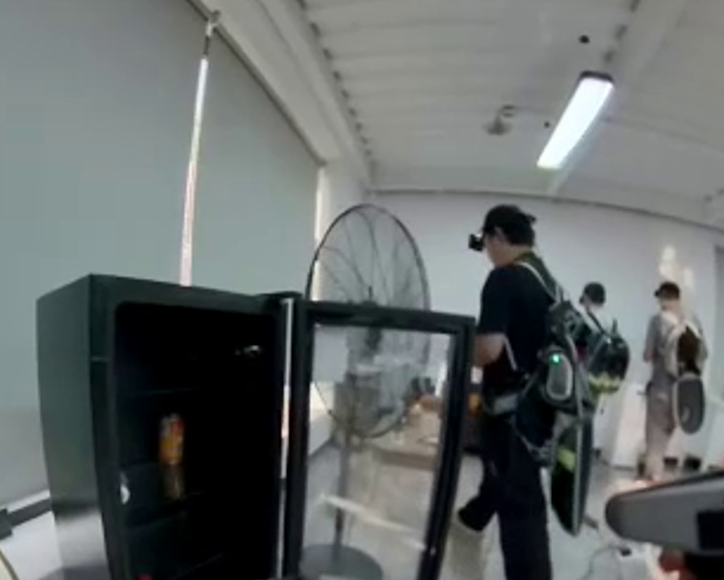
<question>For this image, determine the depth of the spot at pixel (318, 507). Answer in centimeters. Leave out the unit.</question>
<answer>67.0</answer>
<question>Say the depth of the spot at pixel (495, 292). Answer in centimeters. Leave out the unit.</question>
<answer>132.9</answer>
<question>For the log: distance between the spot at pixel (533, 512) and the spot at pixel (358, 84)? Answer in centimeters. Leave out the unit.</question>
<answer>287.3</answer>
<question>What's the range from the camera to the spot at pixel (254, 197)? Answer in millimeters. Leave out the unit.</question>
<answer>2045</answer>
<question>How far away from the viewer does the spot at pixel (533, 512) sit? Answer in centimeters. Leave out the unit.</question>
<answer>107.4</answer>
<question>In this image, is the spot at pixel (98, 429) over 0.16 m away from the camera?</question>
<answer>Yes.</answer>
